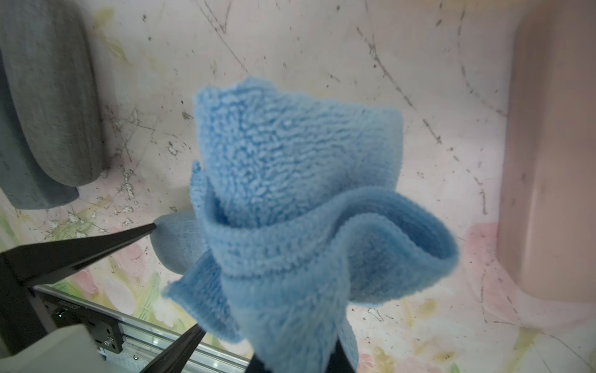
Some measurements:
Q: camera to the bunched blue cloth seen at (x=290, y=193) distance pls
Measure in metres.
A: 0.057 metres.
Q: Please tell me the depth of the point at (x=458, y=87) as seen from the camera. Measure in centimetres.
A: 13.7 centimetres.
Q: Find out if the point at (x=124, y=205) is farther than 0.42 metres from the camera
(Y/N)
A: N.
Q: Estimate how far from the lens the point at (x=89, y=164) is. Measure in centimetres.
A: 21.4 centimetres.
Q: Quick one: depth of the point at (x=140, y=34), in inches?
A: 7.0 inches.
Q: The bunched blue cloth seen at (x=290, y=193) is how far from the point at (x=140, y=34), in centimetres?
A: 21.7 centimetres.
